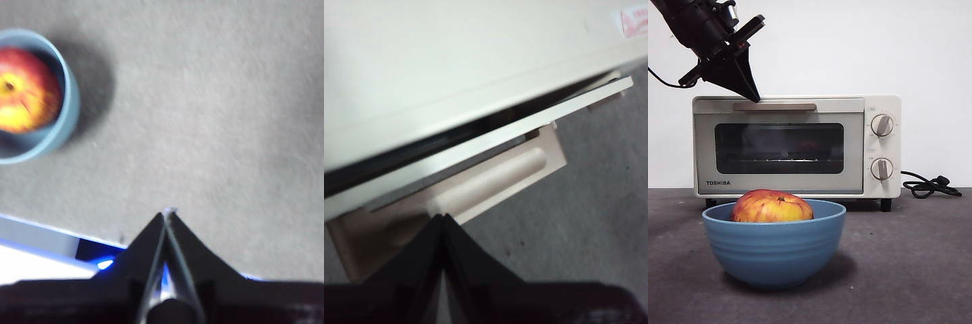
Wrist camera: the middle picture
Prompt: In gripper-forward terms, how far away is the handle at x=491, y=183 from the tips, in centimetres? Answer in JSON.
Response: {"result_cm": 1.7}

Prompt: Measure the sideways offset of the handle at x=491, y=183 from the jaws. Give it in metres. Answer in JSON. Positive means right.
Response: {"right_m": 0.021}

